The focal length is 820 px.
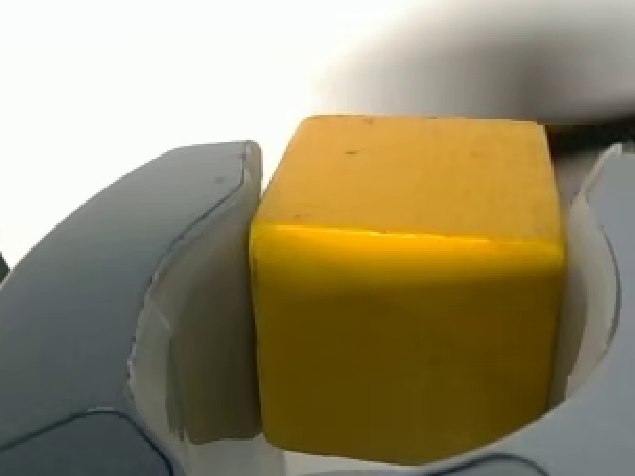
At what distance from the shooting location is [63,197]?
1.048 feet

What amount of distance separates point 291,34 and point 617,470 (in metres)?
0.23

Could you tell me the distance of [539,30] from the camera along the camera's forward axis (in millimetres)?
265

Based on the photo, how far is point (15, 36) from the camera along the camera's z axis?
0.940 ft

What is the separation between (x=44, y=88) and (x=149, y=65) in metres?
0.04

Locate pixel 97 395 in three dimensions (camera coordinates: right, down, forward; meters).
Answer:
(-0.021, 0.015, 0.075)

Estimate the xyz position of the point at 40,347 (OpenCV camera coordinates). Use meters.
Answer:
(-0.028, 0.011, 0.081)

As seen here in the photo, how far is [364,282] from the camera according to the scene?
10.1cm

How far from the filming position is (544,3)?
0.26m

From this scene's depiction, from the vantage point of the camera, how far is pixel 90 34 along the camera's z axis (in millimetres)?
283

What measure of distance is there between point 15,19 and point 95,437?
24.8cm

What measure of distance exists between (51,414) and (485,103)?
230 millimetres

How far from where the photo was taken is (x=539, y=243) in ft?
0.32

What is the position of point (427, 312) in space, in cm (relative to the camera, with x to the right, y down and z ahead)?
(1.3, 0.9, 10.2)

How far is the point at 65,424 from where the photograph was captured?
0.239ft

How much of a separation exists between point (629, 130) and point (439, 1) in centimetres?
7.8

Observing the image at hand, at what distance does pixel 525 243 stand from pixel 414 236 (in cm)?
1.3

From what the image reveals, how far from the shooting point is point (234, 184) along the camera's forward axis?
0.341ft
